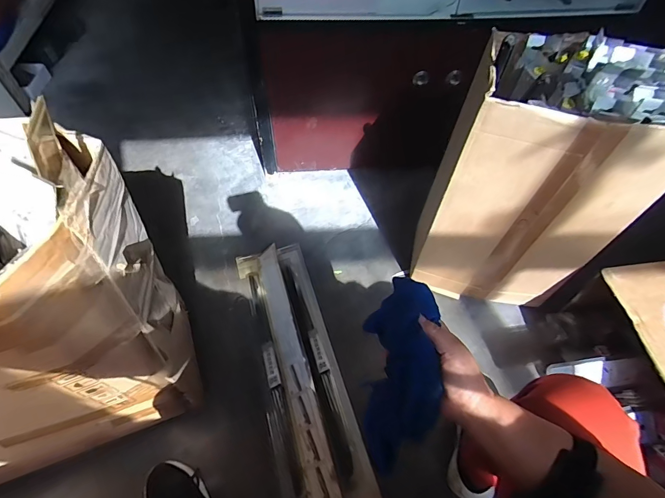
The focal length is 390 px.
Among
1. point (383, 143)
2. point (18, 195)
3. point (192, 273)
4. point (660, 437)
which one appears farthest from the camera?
point (383, 143)

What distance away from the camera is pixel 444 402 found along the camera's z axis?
0.406 meters

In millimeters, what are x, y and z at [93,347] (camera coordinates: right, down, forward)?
(-309, 127, 504)

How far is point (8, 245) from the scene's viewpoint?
45.9cm

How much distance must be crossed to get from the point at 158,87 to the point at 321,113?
24.72 inches

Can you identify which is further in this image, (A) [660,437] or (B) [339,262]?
(B) [339,262]

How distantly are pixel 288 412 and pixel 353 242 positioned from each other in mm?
472

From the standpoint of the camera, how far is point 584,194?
64.0 centimetres

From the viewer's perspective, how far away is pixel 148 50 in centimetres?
152.2

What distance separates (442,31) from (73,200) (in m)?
0.891

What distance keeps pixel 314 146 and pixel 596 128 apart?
2.568 ft

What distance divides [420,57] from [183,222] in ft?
2.556

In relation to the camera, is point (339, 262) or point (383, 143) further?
point (383, 143)

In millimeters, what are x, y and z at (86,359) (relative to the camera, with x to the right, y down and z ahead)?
(-319, 143, 507)

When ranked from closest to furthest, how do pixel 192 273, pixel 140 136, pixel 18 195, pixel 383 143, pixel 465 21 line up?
pixel 18 195
pixel 465 21
pixel 192 273
pixel 383 143
pixel 140 136

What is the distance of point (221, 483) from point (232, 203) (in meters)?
0.709

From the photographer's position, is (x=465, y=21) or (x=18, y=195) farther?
(x=465, y=21)

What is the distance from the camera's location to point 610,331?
2.567ft

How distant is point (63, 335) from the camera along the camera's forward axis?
445 millimetres

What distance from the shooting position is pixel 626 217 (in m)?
0.621

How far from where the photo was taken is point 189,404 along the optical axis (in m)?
0.767

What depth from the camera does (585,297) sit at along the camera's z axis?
2.713 ft

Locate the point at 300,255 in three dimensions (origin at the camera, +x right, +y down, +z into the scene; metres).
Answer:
(-0.084, 0.018, 1.026)
